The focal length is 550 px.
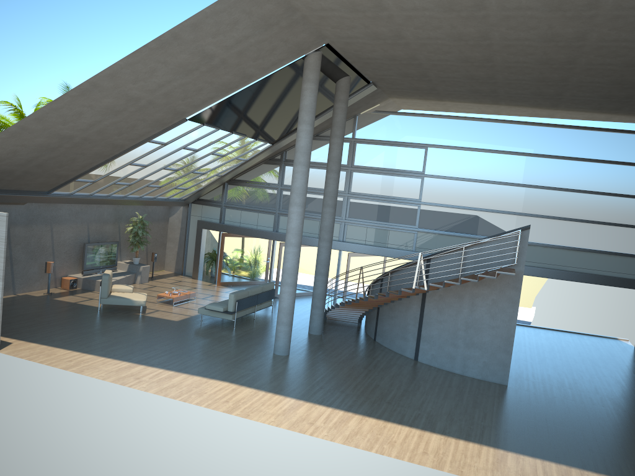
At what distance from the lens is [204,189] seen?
20.2m

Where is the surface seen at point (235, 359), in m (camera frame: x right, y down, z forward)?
(-1.80, 2.67, 12.05)

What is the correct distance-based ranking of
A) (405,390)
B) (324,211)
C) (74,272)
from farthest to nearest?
(74,272) → (324,211) → (405,390)

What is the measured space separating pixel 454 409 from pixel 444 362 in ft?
8.15

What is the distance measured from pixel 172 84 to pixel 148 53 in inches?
59.7

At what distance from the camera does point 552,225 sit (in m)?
17.2

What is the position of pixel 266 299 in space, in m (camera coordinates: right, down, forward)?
(-1.53, 1.82, 16.42)

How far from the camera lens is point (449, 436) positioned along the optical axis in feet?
30.4

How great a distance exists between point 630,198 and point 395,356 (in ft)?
29.9

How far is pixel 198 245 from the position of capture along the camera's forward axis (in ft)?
69.0

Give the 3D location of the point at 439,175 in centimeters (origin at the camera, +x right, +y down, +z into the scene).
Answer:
(391, -200, 1765)

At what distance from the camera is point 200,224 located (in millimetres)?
20964

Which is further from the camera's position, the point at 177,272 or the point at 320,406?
the point at 177,272

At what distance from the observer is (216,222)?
2066cm

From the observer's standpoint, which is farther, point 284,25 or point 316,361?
point 316,361

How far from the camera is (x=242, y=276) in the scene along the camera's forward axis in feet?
68.9

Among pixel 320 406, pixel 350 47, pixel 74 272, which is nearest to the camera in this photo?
pixel 320 406

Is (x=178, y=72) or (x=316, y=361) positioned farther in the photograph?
(x=316, y=361)

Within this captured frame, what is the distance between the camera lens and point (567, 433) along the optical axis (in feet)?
32.7

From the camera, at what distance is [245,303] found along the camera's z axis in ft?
49.7

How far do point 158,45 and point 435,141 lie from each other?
1041 cm

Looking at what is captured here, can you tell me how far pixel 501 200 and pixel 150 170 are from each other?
10.8 meters

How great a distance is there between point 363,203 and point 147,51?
397 inches
